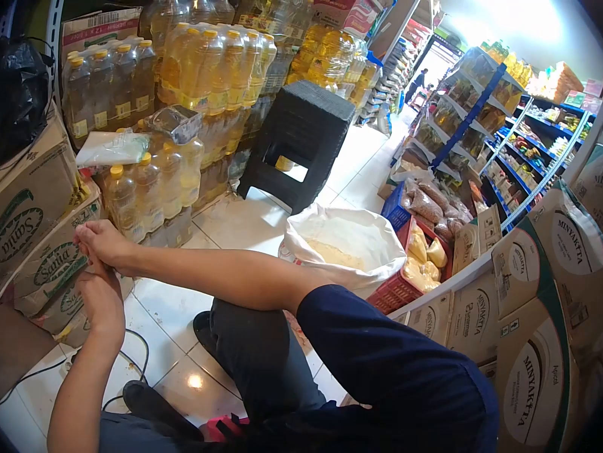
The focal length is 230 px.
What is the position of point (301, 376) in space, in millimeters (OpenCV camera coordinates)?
(2, 266, 347)

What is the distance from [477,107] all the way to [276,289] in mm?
2117

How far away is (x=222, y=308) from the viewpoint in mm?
307

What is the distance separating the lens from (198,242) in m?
0.887

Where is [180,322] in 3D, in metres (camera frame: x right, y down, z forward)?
(-0.409, 0.331, 0.661)

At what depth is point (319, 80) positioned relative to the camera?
996 millimetres

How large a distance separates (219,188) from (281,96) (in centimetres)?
50.5

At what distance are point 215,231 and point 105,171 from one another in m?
0.596

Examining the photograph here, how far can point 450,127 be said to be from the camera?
1534 mm

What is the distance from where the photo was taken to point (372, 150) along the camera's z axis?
2048 millimetres

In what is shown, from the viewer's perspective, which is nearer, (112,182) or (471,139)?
(112,182)

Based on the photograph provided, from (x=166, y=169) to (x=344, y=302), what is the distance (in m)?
0.486

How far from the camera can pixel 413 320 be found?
743mm

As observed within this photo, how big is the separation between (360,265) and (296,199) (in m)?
0.388

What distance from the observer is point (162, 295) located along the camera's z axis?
694mm

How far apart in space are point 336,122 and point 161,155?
0.577 meters

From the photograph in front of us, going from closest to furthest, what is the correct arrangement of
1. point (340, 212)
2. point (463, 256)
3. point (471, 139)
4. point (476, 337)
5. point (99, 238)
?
point (99, 238) < point (476, 337) < point (340, 212) < point (463, 256) < point (471, 139)

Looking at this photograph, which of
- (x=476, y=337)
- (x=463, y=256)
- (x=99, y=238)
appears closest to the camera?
(x=99, y=238)

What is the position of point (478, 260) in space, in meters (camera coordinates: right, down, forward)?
(0.557, 0.108, 0.561)

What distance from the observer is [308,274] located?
297 millimetres

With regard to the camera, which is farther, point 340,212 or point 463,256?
point 463,256

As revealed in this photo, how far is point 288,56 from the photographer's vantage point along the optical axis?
0.783 meters

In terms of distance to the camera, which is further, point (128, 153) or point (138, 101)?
point (138, 101)
